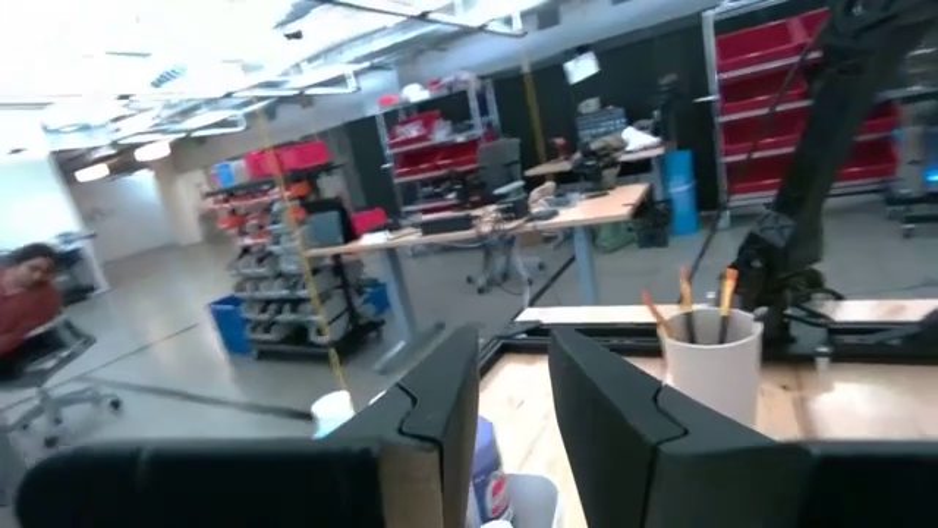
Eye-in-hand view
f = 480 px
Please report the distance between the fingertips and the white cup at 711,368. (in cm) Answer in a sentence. The straight-line distance between the gripper tips and the white cup at 711,368 is 36.2 cm.
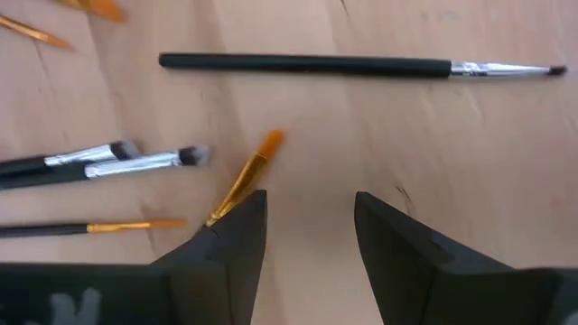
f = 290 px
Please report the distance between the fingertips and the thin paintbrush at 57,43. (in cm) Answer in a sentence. The straight-line distance between the gripper tips and the thin paintbrush at 57,43 is 12.7 cm.
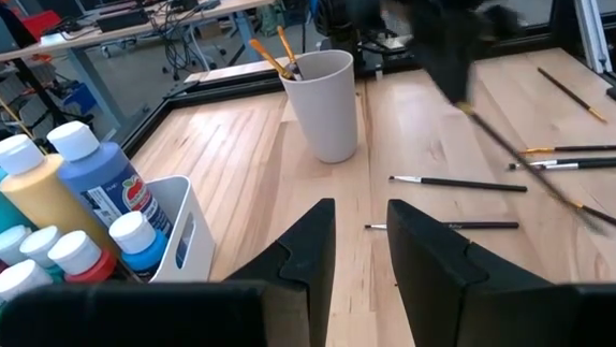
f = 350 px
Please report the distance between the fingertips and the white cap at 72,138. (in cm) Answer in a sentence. The straight-line distance between the gripper tips and the white cap at 72,138 is 26.1 cm.
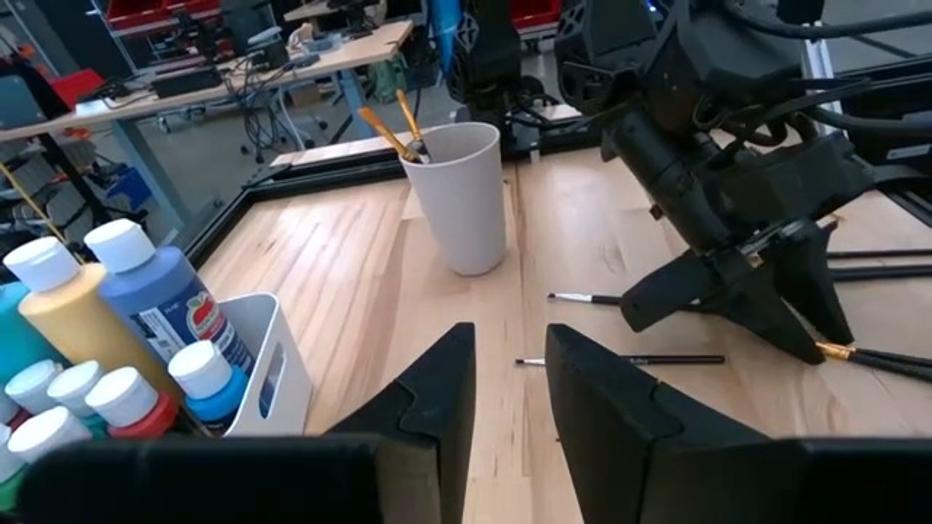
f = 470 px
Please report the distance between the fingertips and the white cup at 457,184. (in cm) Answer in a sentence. The straight-line distance between the gripper tips and the white cup at 457,184 is 27.0 cm.
